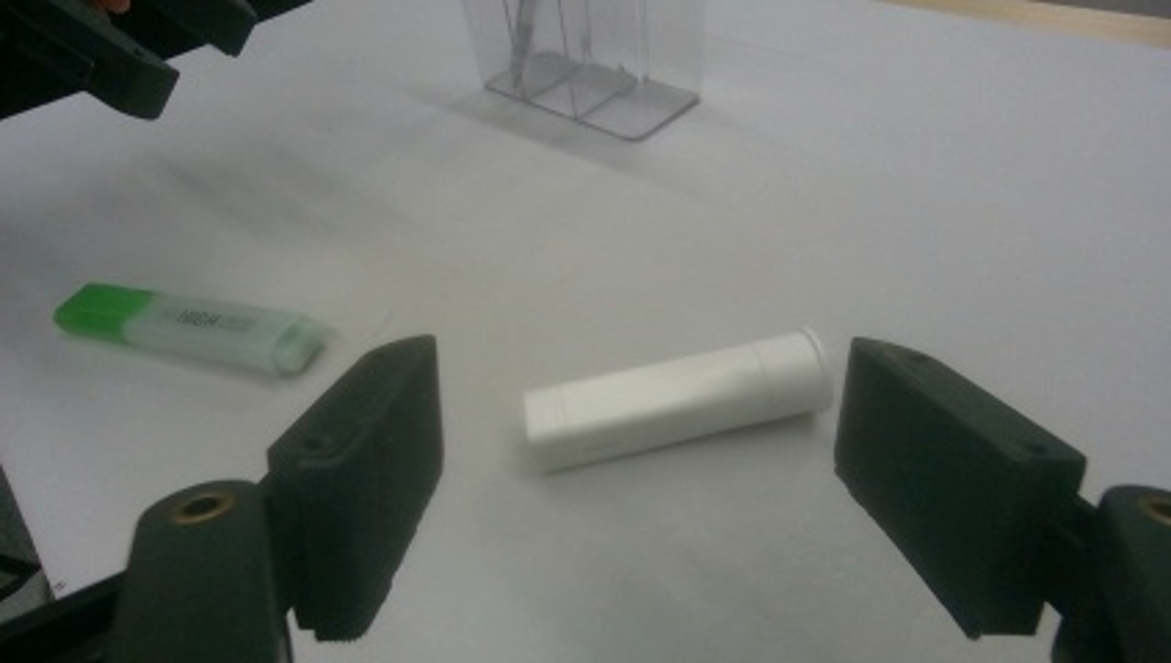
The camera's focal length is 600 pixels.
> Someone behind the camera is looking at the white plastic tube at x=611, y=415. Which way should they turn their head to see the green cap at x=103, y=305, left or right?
left
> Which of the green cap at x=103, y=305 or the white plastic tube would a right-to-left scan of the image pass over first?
the white plastic tube
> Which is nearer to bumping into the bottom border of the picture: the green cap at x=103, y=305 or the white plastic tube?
the white plastic tube
